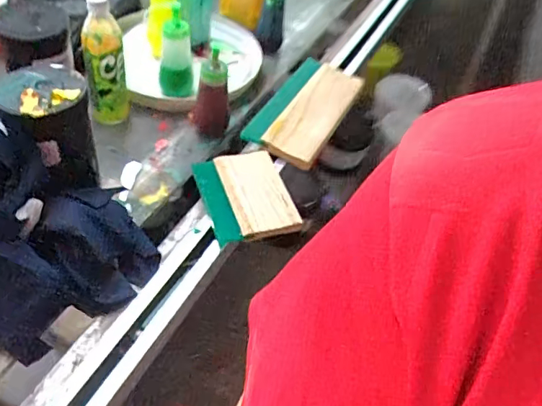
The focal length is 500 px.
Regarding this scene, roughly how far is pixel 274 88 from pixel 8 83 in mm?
547

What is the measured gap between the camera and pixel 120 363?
55.4 cm

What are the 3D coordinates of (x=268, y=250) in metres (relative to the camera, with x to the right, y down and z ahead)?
(-0.004, 0.066, 0.689)

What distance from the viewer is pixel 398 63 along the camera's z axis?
5.258ft

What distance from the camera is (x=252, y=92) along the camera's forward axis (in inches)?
38.86

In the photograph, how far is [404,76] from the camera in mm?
1769

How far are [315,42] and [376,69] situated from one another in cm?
35.2

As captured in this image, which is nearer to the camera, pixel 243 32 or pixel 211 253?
pixel 211 253

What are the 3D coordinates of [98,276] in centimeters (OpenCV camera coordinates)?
(-20.9, 8.9, 59.8)

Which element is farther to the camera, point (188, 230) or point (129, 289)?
point (188, 230)

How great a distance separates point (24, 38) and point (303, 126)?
1.457 feet

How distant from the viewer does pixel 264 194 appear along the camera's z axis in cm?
69.1

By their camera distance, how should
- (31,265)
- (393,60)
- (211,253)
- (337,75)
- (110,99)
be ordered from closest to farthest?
(31,265), (211,253), (110,99), (337,75), (393,60)

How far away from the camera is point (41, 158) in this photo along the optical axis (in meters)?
0.59

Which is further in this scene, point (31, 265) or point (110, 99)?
point (110, 99)

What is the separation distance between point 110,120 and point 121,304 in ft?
1.07

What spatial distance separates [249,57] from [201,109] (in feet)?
0.74

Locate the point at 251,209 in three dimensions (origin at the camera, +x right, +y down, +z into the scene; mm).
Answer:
(-27, 9, 672)

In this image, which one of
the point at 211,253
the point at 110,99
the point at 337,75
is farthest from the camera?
the point at 337,75

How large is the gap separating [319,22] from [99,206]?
31.22 inches

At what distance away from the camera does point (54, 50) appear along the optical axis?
707 millimetres

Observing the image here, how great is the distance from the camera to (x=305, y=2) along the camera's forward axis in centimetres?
111.4

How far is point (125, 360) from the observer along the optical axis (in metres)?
0.56
